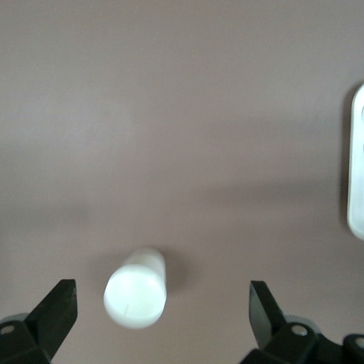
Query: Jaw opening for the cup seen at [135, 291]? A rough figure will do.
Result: 8 centimeters.
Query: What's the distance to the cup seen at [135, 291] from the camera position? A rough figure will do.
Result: 37 centimeters.
